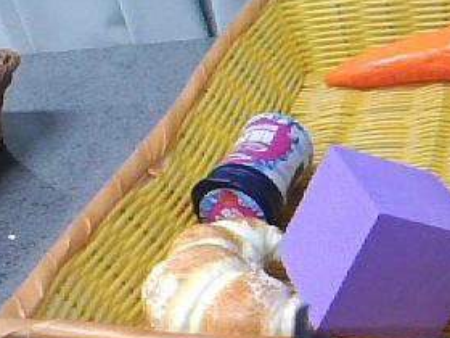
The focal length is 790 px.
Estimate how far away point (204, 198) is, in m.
0.429
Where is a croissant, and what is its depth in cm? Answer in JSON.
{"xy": [211, 287], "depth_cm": 33.9}
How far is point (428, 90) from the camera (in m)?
0.548
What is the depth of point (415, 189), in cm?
34.3
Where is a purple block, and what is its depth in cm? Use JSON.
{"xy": [383, 250], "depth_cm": 31.2}
